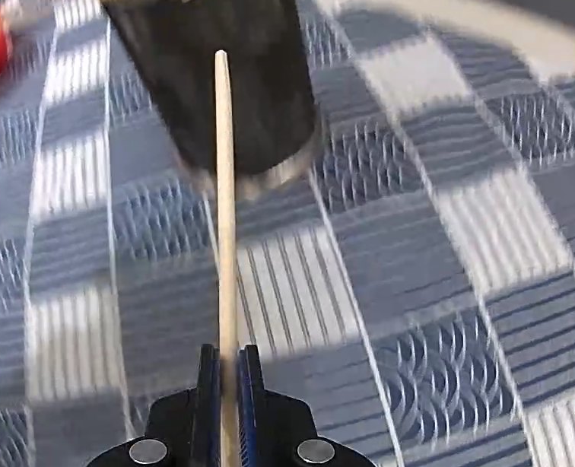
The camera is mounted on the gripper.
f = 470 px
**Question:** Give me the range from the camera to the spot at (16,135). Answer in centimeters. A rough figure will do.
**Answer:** 40 cm

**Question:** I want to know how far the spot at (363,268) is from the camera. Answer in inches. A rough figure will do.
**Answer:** 11 in

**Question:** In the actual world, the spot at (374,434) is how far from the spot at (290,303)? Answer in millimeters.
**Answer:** 92 mm

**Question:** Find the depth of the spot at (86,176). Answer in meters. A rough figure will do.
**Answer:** 0.36 m

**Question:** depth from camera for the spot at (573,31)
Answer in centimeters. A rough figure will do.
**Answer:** 35 cm

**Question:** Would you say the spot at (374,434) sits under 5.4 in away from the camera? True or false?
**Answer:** False

